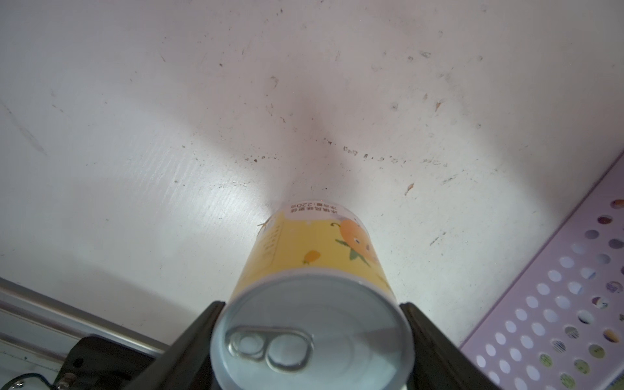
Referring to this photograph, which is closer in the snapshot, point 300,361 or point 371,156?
point 300,361

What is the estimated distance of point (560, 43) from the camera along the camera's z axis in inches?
6.45

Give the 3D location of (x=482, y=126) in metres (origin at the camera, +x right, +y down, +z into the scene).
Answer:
(0.136, -0.049, 0.175)

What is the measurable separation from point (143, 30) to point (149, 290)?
0.180 meters

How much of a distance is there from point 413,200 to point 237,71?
0.540 ft

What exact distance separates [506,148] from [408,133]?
0.289 ft

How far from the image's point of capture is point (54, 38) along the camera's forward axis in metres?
0.132

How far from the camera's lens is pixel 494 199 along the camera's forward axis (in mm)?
194

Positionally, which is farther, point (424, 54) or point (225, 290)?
point (225, 290)

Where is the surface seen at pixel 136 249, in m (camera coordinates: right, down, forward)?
(-0.139, 0.042, 0.172)

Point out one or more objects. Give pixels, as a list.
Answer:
- yellow can (314,250)

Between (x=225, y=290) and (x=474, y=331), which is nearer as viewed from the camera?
(x=225, y=290)

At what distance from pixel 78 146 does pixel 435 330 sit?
22.9 centimetres

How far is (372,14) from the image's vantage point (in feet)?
0.479

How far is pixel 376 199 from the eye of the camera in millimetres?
182

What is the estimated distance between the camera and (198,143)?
0.513ft

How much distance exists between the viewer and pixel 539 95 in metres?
0.173

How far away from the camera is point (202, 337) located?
7.4 centimetres
